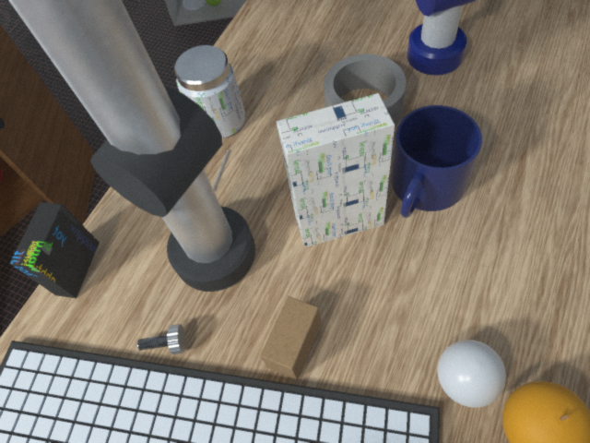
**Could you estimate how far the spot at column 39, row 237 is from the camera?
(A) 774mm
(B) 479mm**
B

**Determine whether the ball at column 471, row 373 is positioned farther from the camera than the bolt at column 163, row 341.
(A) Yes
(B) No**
B

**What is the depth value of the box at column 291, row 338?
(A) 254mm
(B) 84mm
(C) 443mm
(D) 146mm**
C

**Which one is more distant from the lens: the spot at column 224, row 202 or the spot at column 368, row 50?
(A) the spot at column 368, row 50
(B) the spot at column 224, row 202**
A

